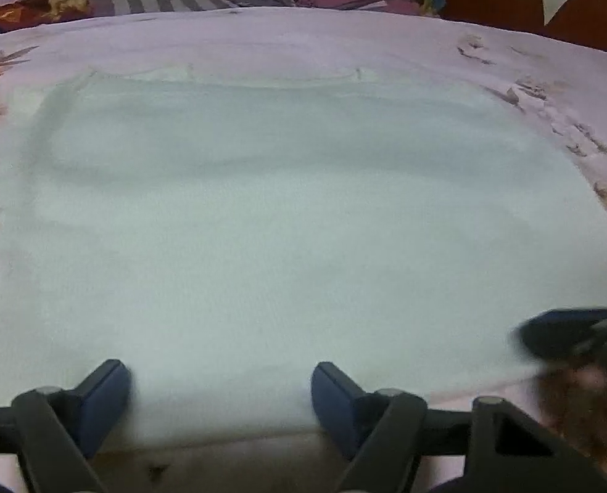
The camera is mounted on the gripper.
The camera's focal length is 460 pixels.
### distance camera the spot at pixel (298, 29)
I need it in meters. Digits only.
0.477

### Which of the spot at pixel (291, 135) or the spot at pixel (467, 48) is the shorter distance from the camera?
spot at pixel (291, 135)

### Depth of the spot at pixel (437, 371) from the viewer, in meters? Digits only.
0.185

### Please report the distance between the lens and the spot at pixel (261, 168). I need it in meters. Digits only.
0.266

